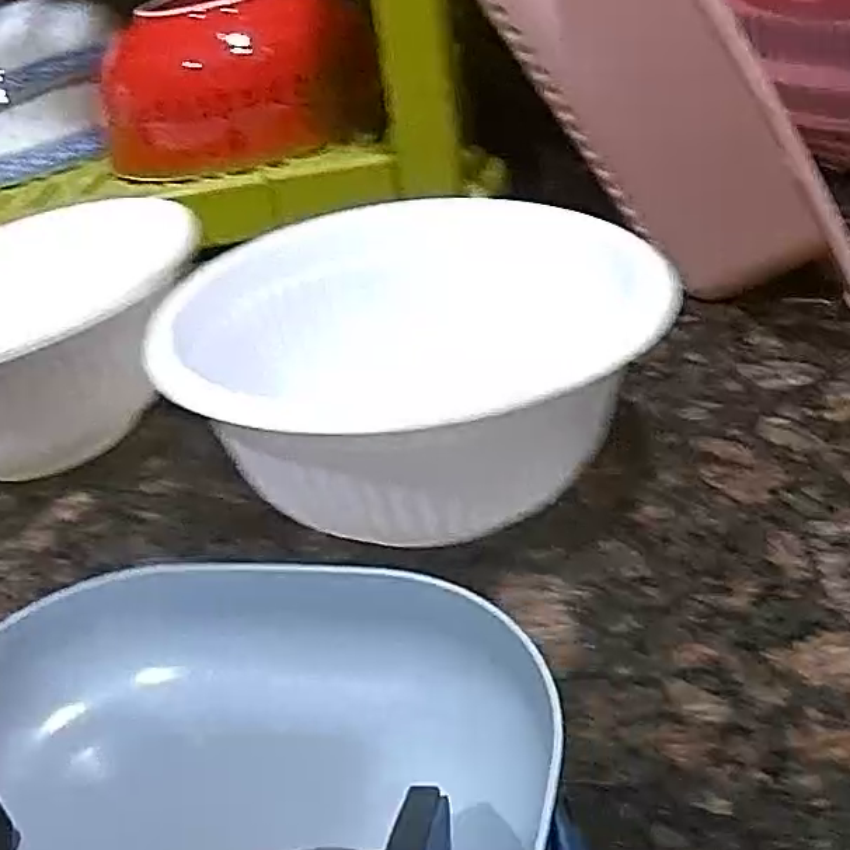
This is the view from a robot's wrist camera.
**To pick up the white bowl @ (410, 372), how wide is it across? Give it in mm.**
roughly 100 millimetres

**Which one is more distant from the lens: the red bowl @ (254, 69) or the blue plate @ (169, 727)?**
the red bowl

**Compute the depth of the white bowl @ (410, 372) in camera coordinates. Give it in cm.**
roughly 29.5 centimetres

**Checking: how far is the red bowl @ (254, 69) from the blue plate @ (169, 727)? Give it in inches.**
roughly 10.2 inches

